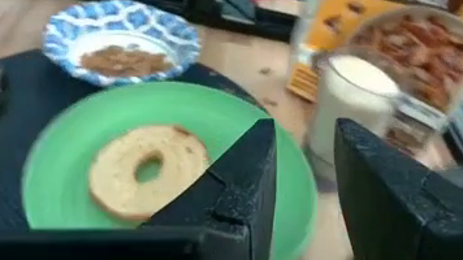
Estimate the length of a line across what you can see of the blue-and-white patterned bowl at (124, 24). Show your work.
Actual span ≈ 18.1 cm
Edges: (43, 51), (197, 32)
Span in the image = √((197 - 43)² + (51 - 32)²) = 155 px
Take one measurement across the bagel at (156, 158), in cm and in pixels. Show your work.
Actual span ≈ 10.5 cm
Edges: (98, 203), (190, 133)
Span in the image = √((190 - 98)² + (203 - 133)²) = 116 px
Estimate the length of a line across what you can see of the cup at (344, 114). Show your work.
Actual span ≈ 7.4 cm
Edges: (314, 111), (391, 120)
Span in the image = √((391 - 314)² + (120 - 111)²) = 78 px
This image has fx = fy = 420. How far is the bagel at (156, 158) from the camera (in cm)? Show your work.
Distance from the camera = focal length × actual span / span in the image = 420 × 10.5 / 116 = 38.0 cm
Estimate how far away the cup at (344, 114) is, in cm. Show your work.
Distance from the camera = focal length × actual span / span in the image = 420 × 7.4 / 78 = 39.8 cm
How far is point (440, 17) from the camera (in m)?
0.49
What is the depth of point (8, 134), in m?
0.41
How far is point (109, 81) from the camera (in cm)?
45.7
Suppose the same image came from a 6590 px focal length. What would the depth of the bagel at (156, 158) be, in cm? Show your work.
Distance from the camera = focal length × actual span / span in the image = 6590 × 10.5 / 116 = 596.5 cm
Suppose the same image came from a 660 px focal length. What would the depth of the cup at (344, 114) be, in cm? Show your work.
Distance from the camera = focal length × actual span / span in the image = 660 × 7.4 / 78 = 62.6 cm
